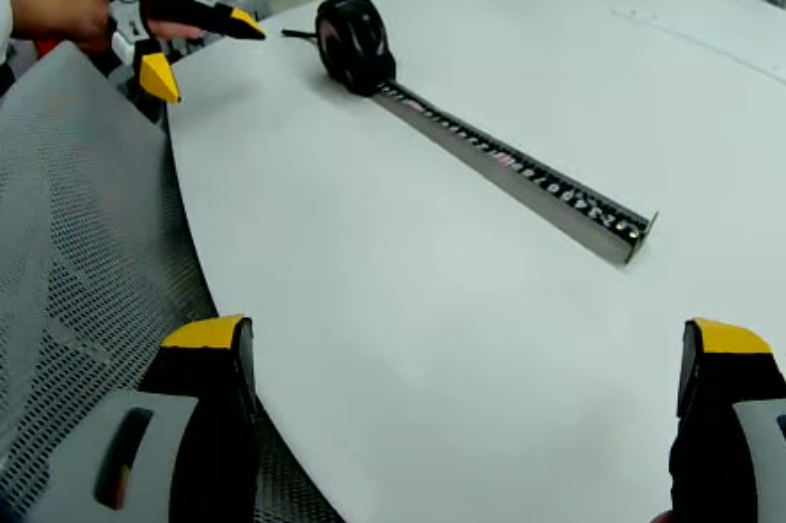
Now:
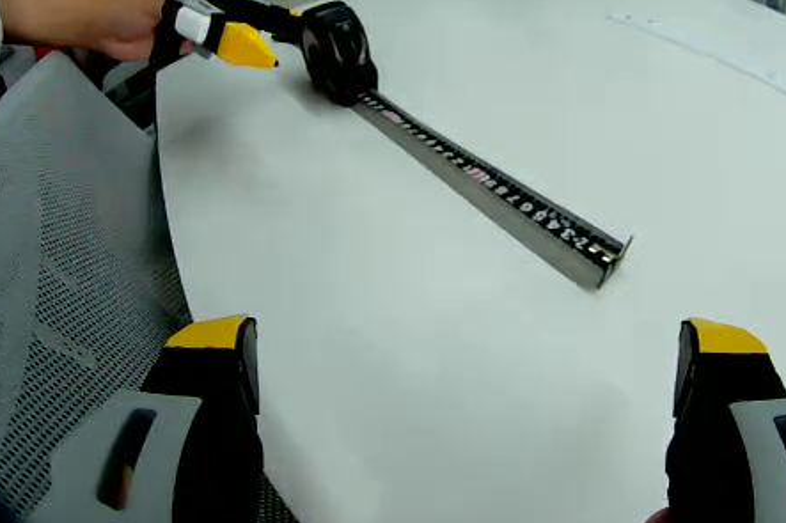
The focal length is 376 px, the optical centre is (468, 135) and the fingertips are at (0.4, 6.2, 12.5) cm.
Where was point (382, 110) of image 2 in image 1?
[403, 99]
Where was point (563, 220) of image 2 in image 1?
[589, 200]
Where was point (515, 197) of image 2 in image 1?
[541, 179]
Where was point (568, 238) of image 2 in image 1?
[596, 216]
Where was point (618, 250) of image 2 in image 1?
[644, 226]
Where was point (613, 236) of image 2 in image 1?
[639, 213]
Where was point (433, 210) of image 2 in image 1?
[461, 193]
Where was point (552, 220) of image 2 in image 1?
[579, 200]
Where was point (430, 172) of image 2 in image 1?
[454, 158]
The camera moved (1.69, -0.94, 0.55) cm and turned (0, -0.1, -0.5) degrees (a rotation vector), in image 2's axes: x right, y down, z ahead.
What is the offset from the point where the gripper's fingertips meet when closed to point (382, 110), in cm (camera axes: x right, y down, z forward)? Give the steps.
Same point in image 1: (403, 99)
Lens distortion: small
Corrected for the turn = (403, 99) rotated by (0, 0.1, 0.5) degrees = (404, 98)
Parallax in x = 404 - 382 = 22 px
Pixels from centre = 404 - 468 = -64 px
Depth = (focal length * move right - pixels from centre * move ahead) / parallax = (376 * 1.69 - (-64) * 0.55) / 22 = (635.44 - (-35.2)) / 22 = 670.64 / 22 = 30.5 cm
Right of the camera = (x - centre x) * depth / focal length = (382 - 468) * 30.5 / 376 = -7.0 cm
Down from the camera = (y - centre y) * depth / focal length = (110 - 135) * 30.5 / 376 = -2.0 cm
Offset = (right, down, depth) - fingertips = (-7.0, -2.0, 30.5) - (0.4, 6.2, 12.5) = (-7.4, -8.2, 18.0) cm
Would the fingertips close on that exact spot? no
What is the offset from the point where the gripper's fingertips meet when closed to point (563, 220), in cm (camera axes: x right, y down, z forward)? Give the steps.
Same point in image 1: (589, 200)
Lens distortion: too large to triangulate
Depth ≈ 19.9 cm
Right of the camera ≈ 5.2 cm
Down from the camera ≈ 4.7 cm
Offset = (right, down, depth) - fingertips = (5.2, 4.7, 19.9) - (0.4, 6.2, 12.5) = (4.8, -1.5, 7.4) cm
Would the fingertips close on that exact spot? no
